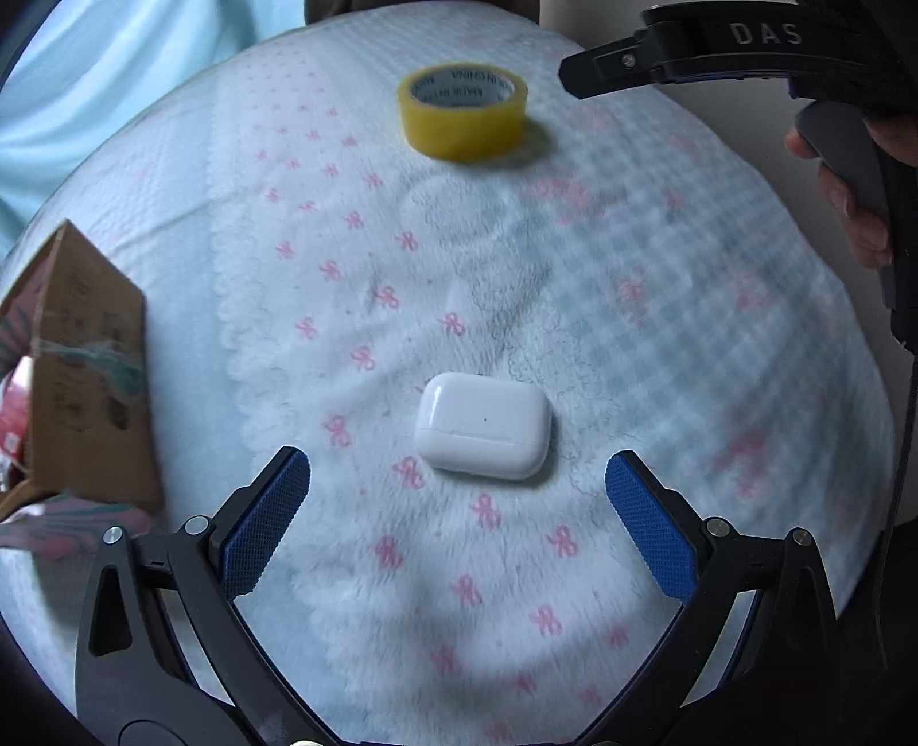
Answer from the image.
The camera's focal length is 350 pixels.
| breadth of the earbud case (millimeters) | 55 |
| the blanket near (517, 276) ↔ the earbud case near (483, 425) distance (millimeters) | 82 |
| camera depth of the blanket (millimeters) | 178 |
